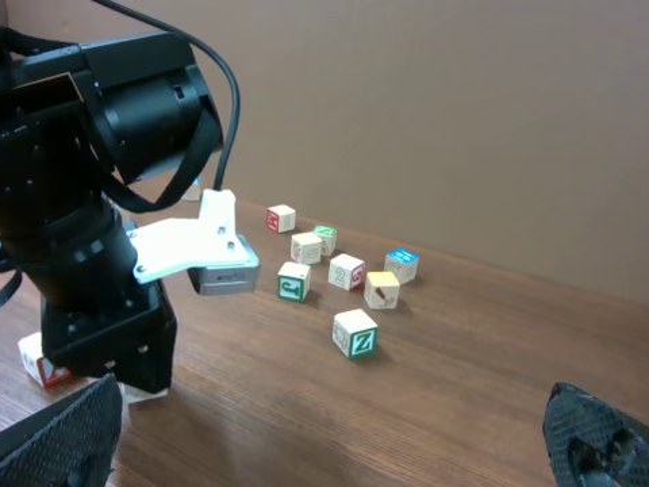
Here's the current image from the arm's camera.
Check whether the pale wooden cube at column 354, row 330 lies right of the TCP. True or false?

True

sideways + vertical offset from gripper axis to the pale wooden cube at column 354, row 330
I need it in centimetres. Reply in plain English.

Go 1.7 cm right and 16.2 cm down.

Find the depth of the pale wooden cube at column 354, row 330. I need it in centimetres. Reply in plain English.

Depth: 39.0 cm.

